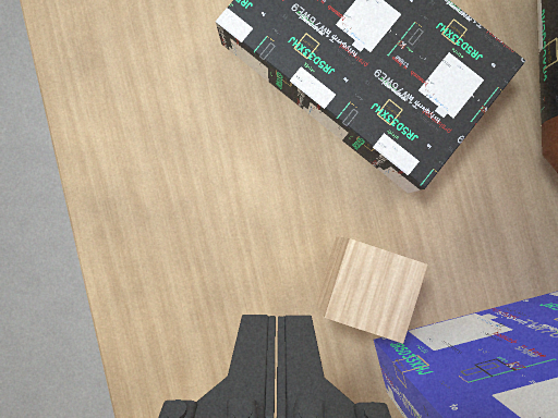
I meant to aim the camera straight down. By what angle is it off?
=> around 3 degrees
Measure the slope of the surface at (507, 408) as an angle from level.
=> around 90 degrees
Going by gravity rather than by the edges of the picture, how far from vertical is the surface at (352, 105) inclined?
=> around 90 degrees
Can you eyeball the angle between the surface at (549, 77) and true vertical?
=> around 7 degrees
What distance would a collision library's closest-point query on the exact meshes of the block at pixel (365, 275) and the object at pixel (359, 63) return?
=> around 3.9 centimeters
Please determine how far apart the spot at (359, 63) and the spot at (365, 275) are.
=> around 11.6 centimeters
